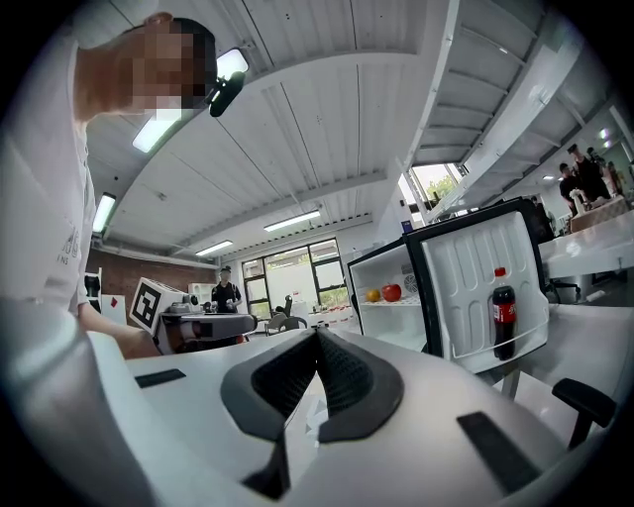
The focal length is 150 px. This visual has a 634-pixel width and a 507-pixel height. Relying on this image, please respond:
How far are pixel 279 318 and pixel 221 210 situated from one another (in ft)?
7.948

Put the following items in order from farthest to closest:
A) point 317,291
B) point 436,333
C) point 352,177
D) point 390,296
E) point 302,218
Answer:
point 317,291 > point 302,218 > point 352,177 > point 390,296 > point 436,333

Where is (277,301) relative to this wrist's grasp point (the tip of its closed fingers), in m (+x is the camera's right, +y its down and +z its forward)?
(-1.168, 1.336, 4.040)

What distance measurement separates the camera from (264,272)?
168.31 inches

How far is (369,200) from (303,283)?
276.0 cm

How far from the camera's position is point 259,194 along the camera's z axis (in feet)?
7.998

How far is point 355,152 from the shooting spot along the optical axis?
194.0 cm

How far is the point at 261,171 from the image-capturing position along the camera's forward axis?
1.961 m

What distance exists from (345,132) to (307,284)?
11.621ft

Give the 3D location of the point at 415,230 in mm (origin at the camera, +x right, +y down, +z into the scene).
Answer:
(268, -65, 371)

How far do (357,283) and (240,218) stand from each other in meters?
2.915

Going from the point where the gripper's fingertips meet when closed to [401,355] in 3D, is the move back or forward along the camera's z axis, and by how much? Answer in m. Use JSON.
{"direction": "back", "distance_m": 0.047}

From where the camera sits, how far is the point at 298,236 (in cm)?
424.6

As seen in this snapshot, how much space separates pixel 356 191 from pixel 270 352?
10.583 ft

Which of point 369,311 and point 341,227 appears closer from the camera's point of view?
point 369,311

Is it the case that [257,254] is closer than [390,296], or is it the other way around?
[390,296]

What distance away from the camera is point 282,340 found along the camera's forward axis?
88 millimetres

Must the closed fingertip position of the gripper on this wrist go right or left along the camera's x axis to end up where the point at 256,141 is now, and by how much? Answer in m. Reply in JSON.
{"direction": "left", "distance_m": 0.732}

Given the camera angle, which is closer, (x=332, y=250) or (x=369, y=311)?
(x=369, y=311)

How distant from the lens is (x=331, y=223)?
4.158 meters

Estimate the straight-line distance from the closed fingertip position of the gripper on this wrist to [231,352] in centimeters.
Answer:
5.8

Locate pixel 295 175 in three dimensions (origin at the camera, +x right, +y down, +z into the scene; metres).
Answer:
(-0.362, -1.238, 2.210)

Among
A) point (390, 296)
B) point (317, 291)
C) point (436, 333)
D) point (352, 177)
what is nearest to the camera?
point (436, 333)

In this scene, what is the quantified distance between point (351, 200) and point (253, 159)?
2.190 m

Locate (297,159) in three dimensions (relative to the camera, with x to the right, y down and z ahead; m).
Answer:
(-0.294, -1.323, 1.903)

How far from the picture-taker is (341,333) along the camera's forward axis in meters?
0.098

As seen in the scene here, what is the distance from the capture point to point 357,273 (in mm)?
752
